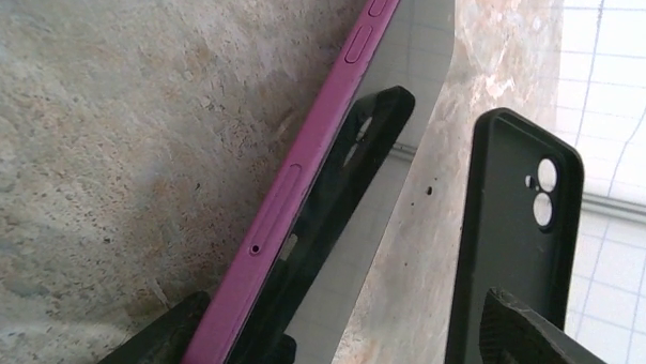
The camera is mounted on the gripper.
Aligning the TCP with the black phone case near <517, 255> requires a shift to the right.
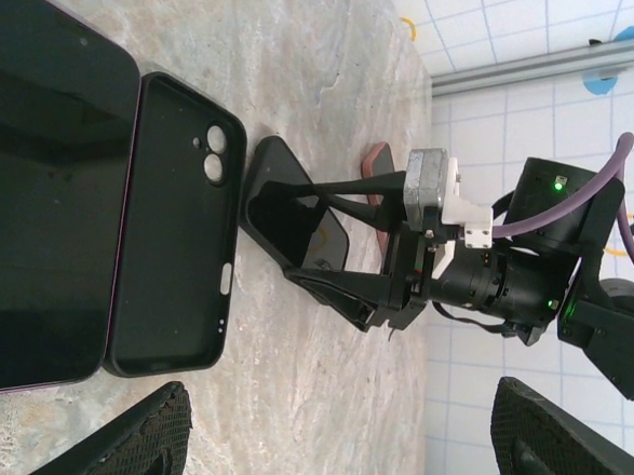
Aligning the TCP with the black phone case near <170, 313> requires a shift to the left.
